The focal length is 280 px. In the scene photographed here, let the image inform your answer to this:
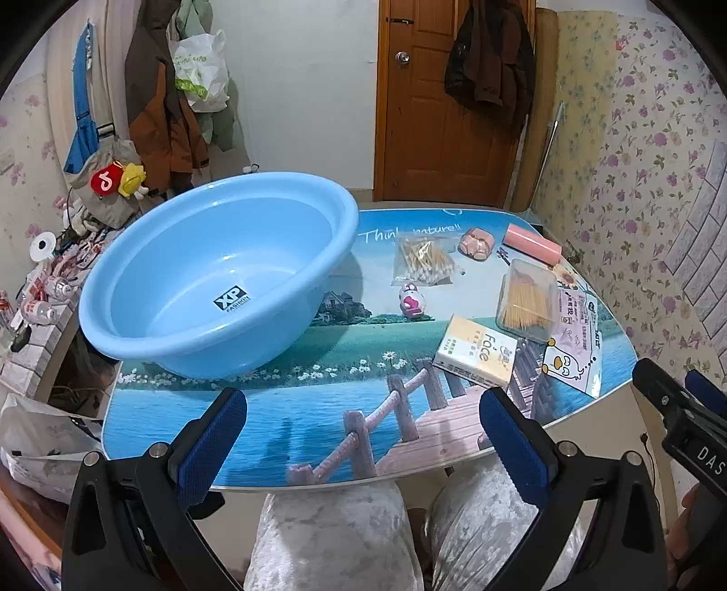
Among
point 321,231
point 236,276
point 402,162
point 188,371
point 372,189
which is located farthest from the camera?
point 372,189

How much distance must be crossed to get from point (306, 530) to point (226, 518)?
0.646 m

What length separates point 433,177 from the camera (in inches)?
60.41

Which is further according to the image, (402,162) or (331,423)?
(402,162)

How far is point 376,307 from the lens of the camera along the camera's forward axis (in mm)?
270

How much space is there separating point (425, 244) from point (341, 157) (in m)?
1.365

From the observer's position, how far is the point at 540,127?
43.11 inches

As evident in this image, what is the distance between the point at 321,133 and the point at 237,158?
501 mm

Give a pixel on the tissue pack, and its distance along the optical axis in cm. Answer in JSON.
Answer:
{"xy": [477, 353], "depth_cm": 21.3}

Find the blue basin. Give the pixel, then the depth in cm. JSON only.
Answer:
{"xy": [218, 273], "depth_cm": 30.1}

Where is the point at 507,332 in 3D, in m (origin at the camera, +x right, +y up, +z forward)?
(0.144, -0.026, 0.251)

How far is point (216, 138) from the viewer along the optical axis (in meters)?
1.024

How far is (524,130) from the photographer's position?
4.084 feet

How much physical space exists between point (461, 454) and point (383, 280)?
0.191 meters

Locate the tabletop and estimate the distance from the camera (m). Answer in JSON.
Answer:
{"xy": [291, 409], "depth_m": 0.193}

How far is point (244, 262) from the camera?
0.310 meters

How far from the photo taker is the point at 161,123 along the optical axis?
617mm

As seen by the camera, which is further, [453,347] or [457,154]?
[457,154]

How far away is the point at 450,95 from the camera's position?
115.2 cm

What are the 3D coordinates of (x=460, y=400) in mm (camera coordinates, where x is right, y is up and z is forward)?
(75, -73, 199)
